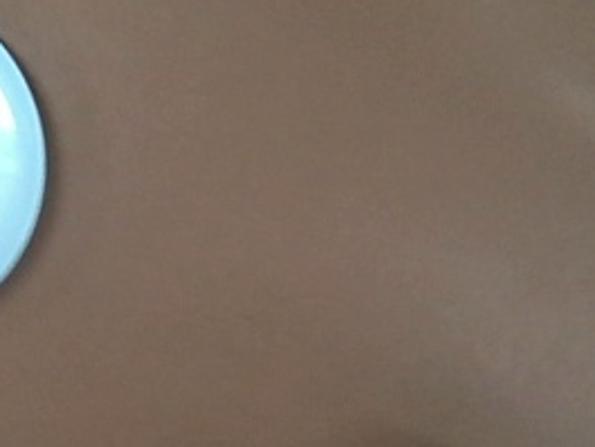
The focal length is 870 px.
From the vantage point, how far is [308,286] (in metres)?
0.49

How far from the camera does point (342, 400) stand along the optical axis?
0.49 metres

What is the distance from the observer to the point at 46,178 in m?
0.46

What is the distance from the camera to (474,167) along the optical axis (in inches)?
19.71

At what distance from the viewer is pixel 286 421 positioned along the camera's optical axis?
488 millimetres

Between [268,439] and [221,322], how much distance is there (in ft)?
0.24

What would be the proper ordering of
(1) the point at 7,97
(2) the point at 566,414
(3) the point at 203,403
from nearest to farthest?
1. (1) the point at 7,97
2. (3) the point at 203,403
3. (2) the point at 566,414

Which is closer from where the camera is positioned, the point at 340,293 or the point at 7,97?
the point at 7,97

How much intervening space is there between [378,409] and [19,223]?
0.737 feet

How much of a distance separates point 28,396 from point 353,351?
0.603 ft

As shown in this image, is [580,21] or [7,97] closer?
[7,97]

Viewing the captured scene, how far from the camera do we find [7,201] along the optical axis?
449 millimetres

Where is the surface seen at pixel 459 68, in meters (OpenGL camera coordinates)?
(0.085, 0.082, -0.498)

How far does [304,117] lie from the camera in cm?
48.4

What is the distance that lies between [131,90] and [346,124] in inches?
4.65

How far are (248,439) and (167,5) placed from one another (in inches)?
9.50

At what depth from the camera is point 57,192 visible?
46.3cm

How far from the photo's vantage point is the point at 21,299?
18.17 inches

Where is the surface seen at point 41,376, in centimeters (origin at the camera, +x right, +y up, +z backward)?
(-14.2, -8.4, -46.4)

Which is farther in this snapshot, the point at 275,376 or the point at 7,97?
the point at 275,376

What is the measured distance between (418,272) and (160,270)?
5.64 inches

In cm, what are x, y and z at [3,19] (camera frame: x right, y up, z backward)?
(-15.6, 10.9, -45.6)

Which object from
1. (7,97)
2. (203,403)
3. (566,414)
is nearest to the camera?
(7,97)
